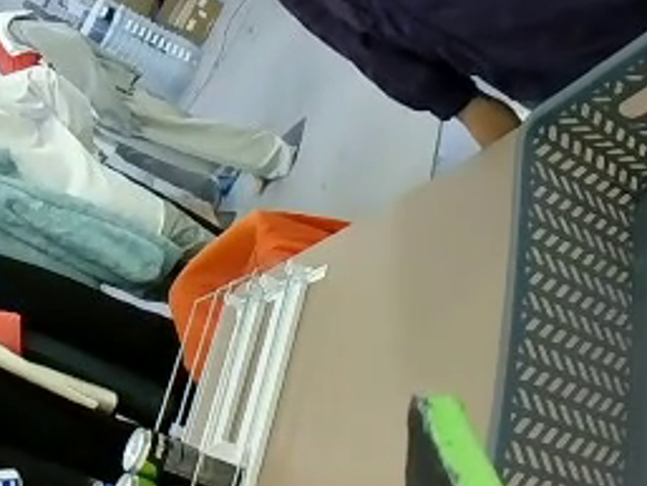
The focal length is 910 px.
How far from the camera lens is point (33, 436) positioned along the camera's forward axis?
180.3 centimetres

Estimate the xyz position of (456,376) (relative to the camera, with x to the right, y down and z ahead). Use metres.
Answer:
(0.119, 0.119, 0.800)

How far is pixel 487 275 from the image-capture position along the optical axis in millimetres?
822

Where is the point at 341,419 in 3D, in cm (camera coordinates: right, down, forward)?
(2.1, 18.3, 93.6)

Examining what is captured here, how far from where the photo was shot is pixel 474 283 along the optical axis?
2.729 feet

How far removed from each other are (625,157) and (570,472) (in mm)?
232

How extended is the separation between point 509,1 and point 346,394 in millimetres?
443

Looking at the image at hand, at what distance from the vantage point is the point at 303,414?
100.6 centimetres

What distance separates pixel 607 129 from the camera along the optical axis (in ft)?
2.046

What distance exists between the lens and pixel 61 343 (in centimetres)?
189.3

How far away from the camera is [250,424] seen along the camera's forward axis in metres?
1.090

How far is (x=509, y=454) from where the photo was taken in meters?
0.530

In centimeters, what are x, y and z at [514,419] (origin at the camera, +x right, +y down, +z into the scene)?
(11.6, 10.6, 53.5)

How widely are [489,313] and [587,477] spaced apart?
257 mm

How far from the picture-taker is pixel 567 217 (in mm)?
611
